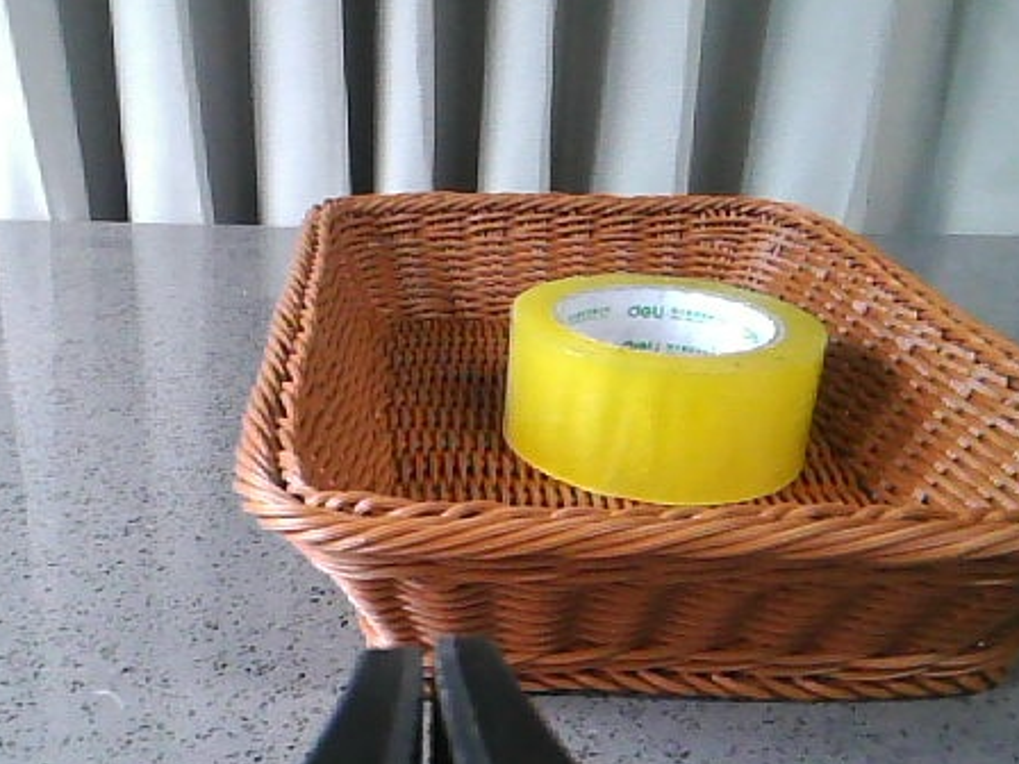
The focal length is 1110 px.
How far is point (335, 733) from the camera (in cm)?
9.3
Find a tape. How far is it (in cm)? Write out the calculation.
Location: (658, 387)
Edges: (509, 376), (812, 403)
Size in pixels = √((812 - 509)² + (403 - 376)²) = 304 px
Physical size ≈ 10.3 cm
Distance = focal length × physical size / size in pixels = 1110 × 10.3 / 304 = 37.6 cm
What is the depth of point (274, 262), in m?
0.679
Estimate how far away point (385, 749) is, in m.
0.090
